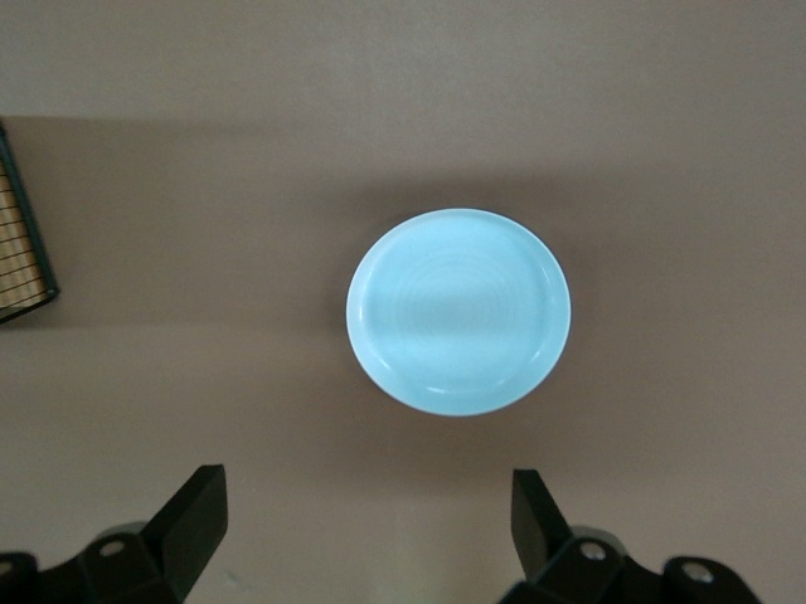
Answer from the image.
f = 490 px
tool tip to the plate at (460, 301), in tool frame
(in centimeters) right by 5.9; up by 3.2; forward by 25.6
